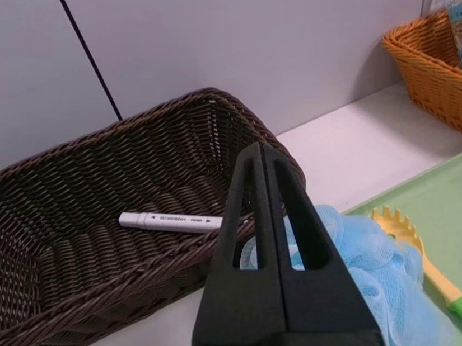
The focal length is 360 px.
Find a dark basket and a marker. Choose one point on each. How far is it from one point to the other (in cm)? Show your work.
Dark basket: at (41, 259), depth ≈ 39.0 cm
Marker: at (170, 221), depth ≈ 37.6 cm
Gap across the image ≈ 15.0 cm
Depth gap = 39.0 − 37.6 = 1.4 cm
Total distance = √(gap across the image² + depth gap²) = √(15.0² + 1.4²) = 15.1 cm
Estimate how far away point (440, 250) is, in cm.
31.2
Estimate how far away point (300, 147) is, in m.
0.456
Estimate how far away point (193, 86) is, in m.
0.397
